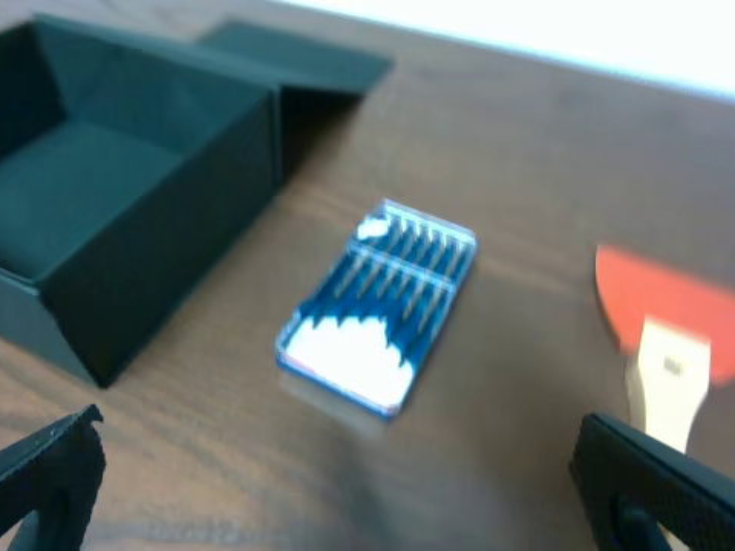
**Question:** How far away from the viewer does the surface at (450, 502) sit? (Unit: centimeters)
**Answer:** 21.9 cm

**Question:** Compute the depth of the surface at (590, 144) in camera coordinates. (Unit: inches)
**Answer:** 16.7 in

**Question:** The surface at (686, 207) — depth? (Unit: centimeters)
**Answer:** 38.0 cm

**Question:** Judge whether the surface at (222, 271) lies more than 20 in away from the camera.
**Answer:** Nope

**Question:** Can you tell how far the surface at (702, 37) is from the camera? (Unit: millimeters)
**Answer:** 492 mm

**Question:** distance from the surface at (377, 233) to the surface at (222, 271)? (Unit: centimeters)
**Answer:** 9.9 cm

